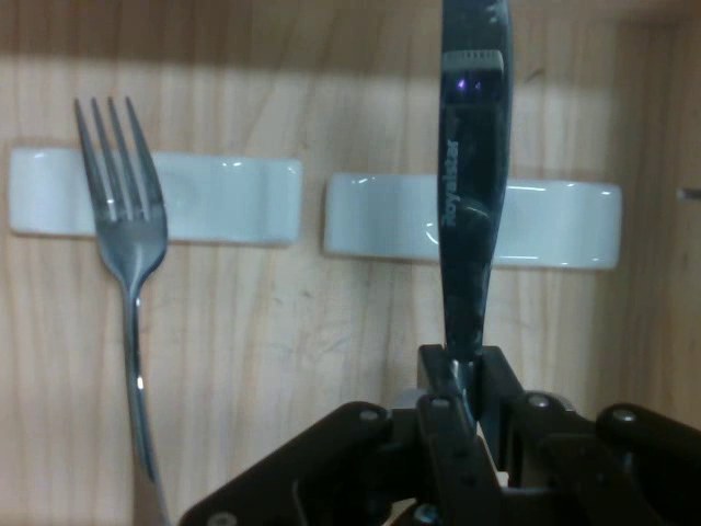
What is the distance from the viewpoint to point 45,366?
25.6 centimetres

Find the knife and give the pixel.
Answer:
(473,197)

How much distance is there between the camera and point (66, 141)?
250 mm

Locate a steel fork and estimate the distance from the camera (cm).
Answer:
(126, 252), 24.8 cm

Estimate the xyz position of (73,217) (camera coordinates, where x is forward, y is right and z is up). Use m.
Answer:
(0.249, -0.103, 0.017)

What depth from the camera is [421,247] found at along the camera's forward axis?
253 millimetres

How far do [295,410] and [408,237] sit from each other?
0.080m

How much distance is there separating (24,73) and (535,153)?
0.195 metres

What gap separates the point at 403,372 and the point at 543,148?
10.2 centimetres

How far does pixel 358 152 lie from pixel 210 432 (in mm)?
122

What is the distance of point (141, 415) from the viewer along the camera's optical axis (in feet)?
0.837

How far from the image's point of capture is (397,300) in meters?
0.256

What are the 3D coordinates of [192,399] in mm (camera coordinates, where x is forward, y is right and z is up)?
(257, -61, -53)

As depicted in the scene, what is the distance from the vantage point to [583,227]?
0.255 metres

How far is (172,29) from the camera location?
249 millimetres

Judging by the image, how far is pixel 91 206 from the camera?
24.9cm
